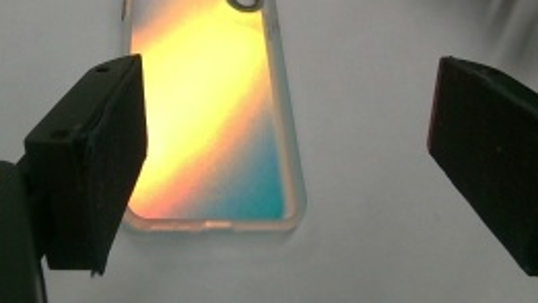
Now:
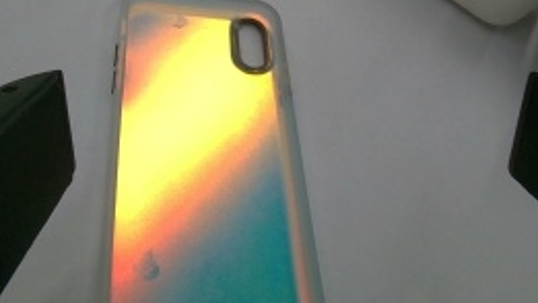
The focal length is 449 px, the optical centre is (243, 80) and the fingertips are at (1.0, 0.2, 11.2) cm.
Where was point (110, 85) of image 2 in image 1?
[120, 13]
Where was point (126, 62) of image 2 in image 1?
out of view
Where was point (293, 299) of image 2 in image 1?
[279, 190]
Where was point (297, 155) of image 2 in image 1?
[284, 79]
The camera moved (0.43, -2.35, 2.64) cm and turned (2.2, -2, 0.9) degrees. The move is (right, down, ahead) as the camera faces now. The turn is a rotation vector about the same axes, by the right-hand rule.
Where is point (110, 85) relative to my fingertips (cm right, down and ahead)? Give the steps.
Match in image 1: (120, 13)
Lens distortion: small
Without the rotation = (120, 13) rotated by (-2.2, 2, -0.9) degrees = (136, 33)
Shift in y = 33 − 85 = -52 px
Pixels from centre = 33 − 80 = -47 px
Depth = (focal length × move down − pixels from centre × move ahead) / shift = (449 × (-2.35) − (-47) × 2.64) / (-52) = (-1055.15 − (-124.08)) / (-52) = -931.07 / (-52) = 17.9 cm
Right of the camera = (x − centre x) × depth / focal length = (110 − 243) × 17.9 / 449 = -5.3 cm
Down from the camera = (y − centre y) × depth / focal length = (85 − 80) × 17.9 / 449 = 0.2 cm
From the fingertips = (right, down, depth) − fingertips = (-5.3, 0.2, 17.9) − (1.0, 0.2, 11.2) = (-6.3, 0.0, 6.7) cm
Would the fingertips close on that exact spot? no
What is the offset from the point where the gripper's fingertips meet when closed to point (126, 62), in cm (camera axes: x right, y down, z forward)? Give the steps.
Match in image 1: out of view, so can't triangulate
Depth by eye ≈ 18.9 cm
Right of the camera = (x − centre x) × depth / focal length = (126 − 243) × 18.9 / 449 = -4.9 cm
Down from the camera = (y − centre y) × depth / focal length = (62 − 80) × 18.9 / 449 = -0.8 cm
From the fingertips = (right, down, depth) − fingertips = (-4.9, -0.8, 18.9) − (1.0, 0.2, 11.2) = (-5.9, -1.0, 7.7) cm
Would the fingertips close on that exact spot? no
